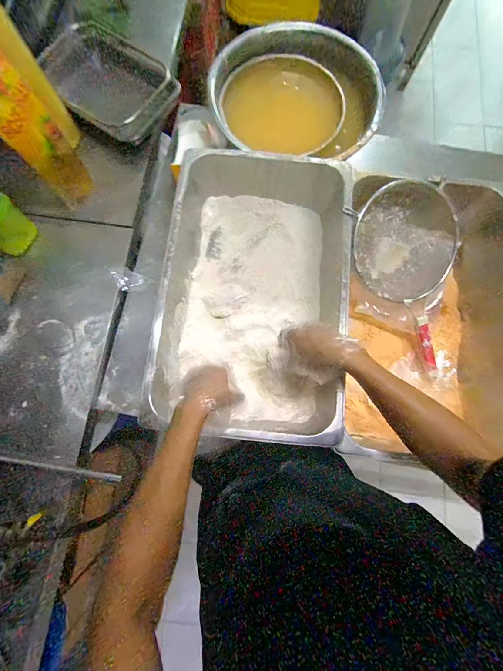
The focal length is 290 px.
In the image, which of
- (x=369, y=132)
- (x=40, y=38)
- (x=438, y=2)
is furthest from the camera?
(x=438, y=2)

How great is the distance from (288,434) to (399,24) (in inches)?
68.27

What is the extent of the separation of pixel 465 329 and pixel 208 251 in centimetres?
58.5

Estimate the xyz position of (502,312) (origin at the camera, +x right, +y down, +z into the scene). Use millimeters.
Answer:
(480, -45, 563)

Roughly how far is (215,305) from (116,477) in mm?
388

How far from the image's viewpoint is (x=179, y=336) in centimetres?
58.9

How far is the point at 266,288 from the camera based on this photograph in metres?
0.67

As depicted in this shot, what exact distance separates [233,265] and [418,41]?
6.334ft

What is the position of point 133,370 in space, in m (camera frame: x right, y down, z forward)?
(-0.259, 0.078, 0.645)

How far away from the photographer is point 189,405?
1.347 ft

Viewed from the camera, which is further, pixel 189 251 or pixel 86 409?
pixel 189 251

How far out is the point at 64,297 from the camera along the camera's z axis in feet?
2.19

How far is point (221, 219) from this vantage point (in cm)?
68.8

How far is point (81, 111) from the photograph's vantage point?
65.4cm

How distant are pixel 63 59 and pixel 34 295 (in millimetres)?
592

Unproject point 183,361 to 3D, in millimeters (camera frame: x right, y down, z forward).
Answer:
(-139, 54, 598)

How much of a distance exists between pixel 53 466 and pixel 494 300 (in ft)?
3.00

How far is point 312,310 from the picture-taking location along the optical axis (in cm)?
64.0

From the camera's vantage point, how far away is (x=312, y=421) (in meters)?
0.57

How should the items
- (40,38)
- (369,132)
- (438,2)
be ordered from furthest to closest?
(438,2), (40,38), (369,132)

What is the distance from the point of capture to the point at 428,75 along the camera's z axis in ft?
5.53

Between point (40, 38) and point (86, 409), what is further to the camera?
point (40, 38)

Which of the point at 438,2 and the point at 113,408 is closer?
the point at 113,408
